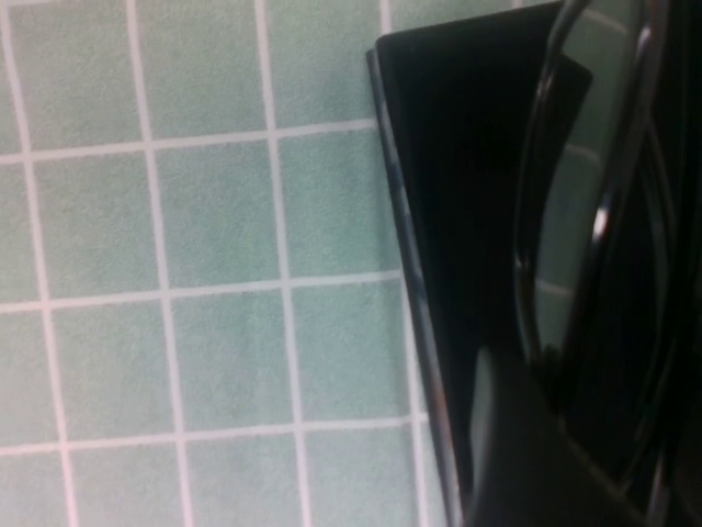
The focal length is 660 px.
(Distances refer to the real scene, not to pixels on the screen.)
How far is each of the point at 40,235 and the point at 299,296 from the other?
0.09 m

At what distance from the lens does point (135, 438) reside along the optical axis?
227 millimetres

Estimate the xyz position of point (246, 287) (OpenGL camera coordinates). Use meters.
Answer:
(-0.034, -0.003, -0.220)

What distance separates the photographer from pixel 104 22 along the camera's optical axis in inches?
8.35

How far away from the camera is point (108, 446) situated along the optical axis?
0.23m

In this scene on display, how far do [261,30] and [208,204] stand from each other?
57 millimetres

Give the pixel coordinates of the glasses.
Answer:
(597,220)

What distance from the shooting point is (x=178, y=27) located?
21.1cm

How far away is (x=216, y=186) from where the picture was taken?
8.53 inches

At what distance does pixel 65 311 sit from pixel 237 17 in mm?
111

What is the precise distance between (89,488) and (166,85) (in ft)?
0.45

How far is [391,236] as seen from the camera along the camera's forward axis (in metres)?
0.22

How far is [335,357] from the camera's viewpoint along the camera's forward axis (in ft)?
0.73

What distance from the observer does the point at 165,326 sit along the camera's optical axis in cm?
22.2

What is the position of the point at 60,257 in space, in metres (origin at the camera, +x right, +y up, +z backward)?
(-0.095, 0.007, -0.221)
